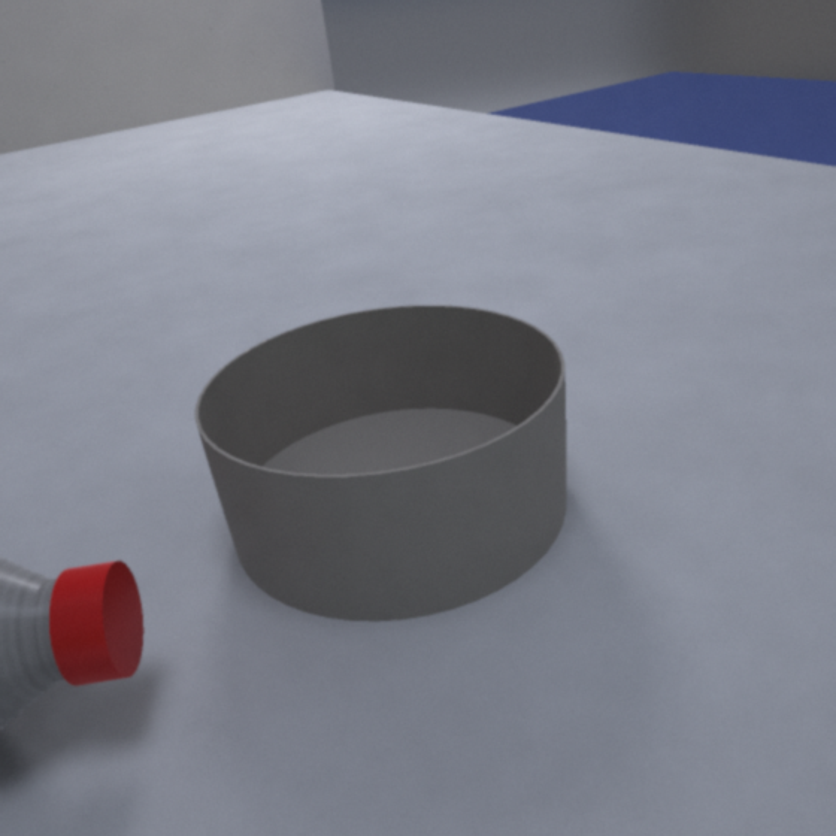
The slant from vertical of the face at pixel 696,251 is 90°.
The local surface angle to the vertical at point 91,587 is 75°.
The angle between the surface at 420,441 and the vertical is 90°.
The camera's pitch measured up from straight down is 61°.
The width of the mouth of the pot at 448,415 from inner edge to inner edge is 4.8 inches.
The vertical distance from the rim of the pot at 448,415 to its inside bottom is 1.8 inches.
